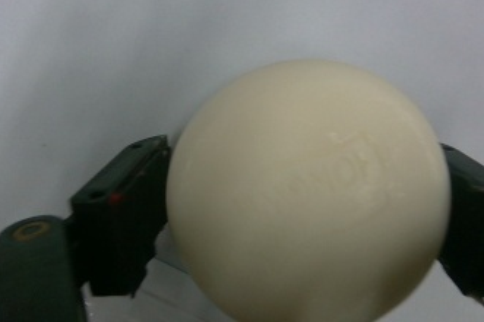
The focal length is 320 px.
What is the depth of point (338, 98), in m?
0.07
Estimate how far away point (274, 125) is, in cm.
6.7
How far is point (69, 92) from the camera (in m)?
0.11
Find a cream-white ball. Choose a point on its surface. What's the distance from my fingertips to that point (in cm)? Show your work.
Where the fingertips would meet: at (284, 167), depth ~ 11.4 cm
Cream-white ball: at (307, 188), depth ~ 6.6 cm
Forward = object depth - fingertip depth = 6.6 - 11.4 = -4.8 cm
Right of the fingertips ~ 0.1 cm
Down from the fingertips ~ 0.1 cm
Total distance = sqrt(forward**2 + right**2 + down**2) = sqrt((-4.8)**2 + 0.1**2 + 0.1**2) = 4.8 cm
